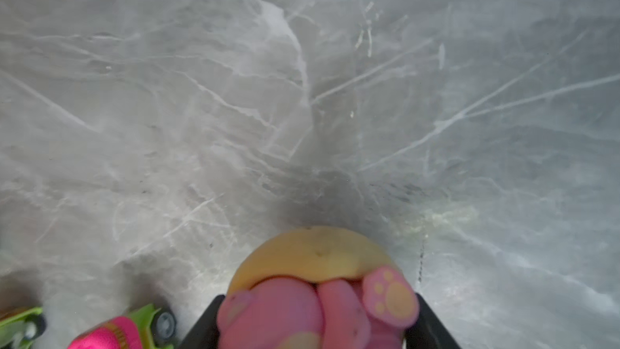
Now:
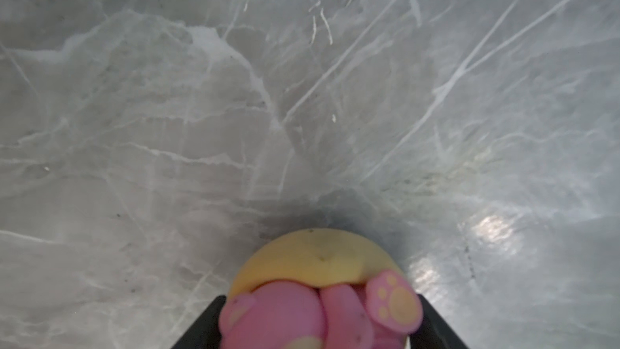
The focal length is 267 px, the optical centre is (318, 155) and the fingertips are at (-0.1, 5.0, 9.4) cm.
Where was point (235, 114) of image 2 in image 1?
[276, 82]
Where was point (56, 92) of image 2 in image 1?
[138, 10]
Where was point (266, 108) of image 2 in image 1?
[302, 87]
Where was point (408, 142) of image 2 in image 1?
[403, 154]
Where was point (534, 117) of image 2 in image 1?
[505, 171]
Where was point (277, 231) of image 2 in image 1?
[277, 186]
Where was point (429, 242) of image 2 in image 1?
[394, 239]
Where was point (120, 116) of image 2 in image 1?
[183, 49]
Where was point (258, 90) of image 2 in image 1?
[300, 70]
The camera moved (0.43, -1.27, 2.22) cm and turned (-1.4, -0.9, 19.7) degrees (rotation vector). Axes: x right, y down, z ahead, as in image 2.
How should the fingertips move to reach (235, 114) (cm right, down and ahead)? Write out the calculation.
In image 1: (276, 82)
Lens distortion: small
Without the rotation = (276, 82) rotated by (1.4, 0.9, -19.7) degrees = (257, 93)
Shift in x = 257 - 235 = 22 px
Pixels from centre = 257 - 318 = -61 px
Depth = (focal length * move right - pixels from centre * move ahead) / shift = (267 * 0.43 - (-61) * 2.22) / 22 = (114.81 - (-135.42)) / 22 = 250.23 / 22 = 11.4 cm
Right of the camera: about -3.5 cm
Down from the camera: about -1.6 cm
Offset = (right, down, depth) - fingertips = (-3.5, -1.6, 11.4) - (-0.1, 5.0, 9.4) = (-3.4, -6.6, 2.0) cm
Between the fingers? no
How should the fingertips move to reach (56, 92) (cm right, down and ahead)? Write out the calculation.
In image 1: (138, 10)
Lens distortion: small, but non-square pixels can throw off triangulation
Depth by eye: about 11.5 cm
Right of the camera: about -11.3 cm
Down from the camera: about -2.5 cm
Offset = (right, down, depth) - fingertips = (-11.3, -2.5, 11.5) - (-0.1, 5.0, 9.4) = (-11.2, -7.5, 2.1) cm
Between the fingers? no
